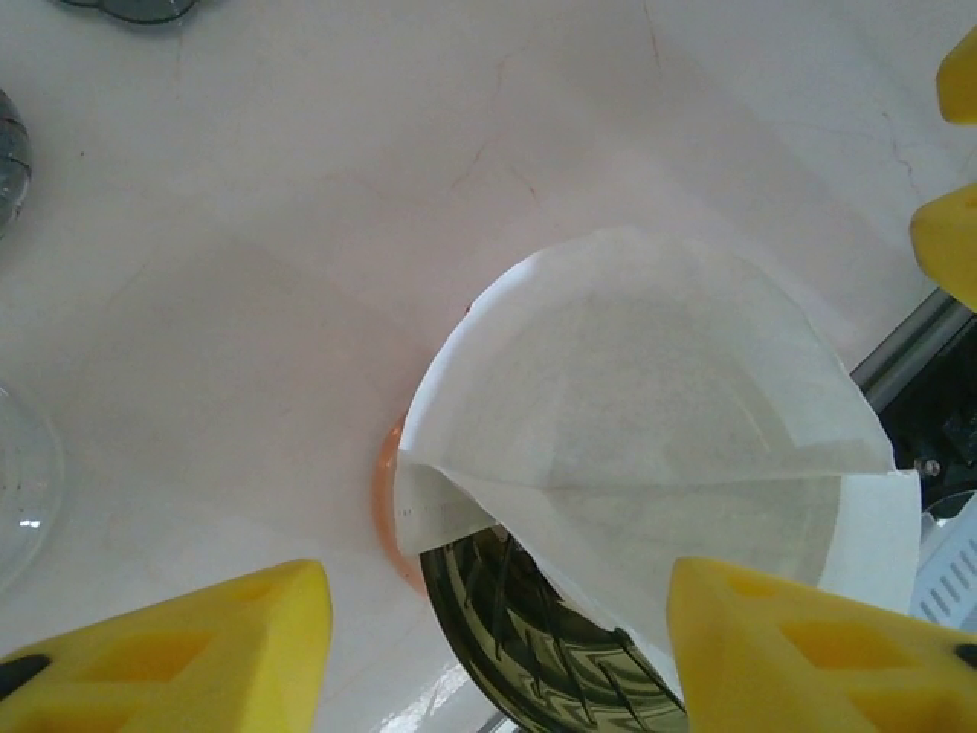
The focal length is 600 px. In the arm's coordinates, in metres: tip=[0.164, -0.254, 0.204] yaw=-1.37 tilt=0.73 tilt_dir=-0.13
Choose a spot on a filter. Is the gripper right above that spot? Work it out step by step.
Filter: at (657, 414)
Going straight down, the gripper lands at: (455, 570)
Offset right in the image ~ 0.061 m
Offset up in the image ~ 0.037 m
Image right, in the arm's axes = (cos(yaw), sin(yaw)) = (cos(-1.37), sin(-1.37)) = (0.199, -0.980)
Image up, in the arm's axes = (-sin(yaw), cos(yaw)) = (0.980, 0.199)
Move = offset right * image right + offset up * image up = 0.061 * (0.199, -0.980) + 0.037 * (0.980, 0.199) = (0.048, -0.052) m
Goal = tip + move = (0.164, -0.254) + (0.048, -0.052) = (0.212, -0.306) m
Length of the move = sqrt(0.048**2 + (-0.052)**2) = 0.071 m
Lined up (within 0.02 m)? 0.071 >= 0.02, so no
